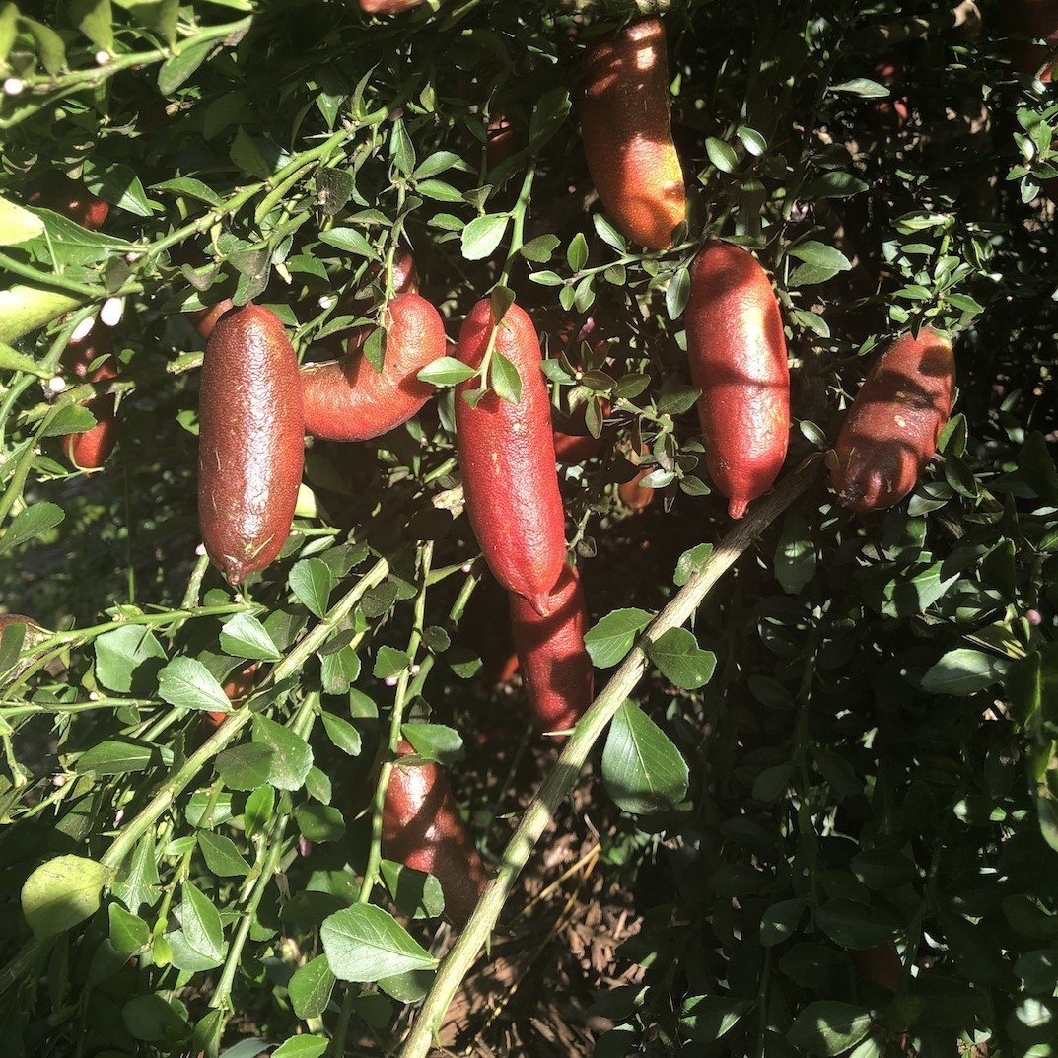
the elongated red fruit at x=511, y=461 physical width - 2 cm
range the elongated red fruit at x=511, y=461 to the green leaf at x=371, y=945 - 11 cm
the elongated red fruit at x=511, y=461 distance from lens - 33 cm
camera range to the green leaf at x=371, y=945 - 32 cm
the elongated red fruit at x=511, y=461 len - 7 cm
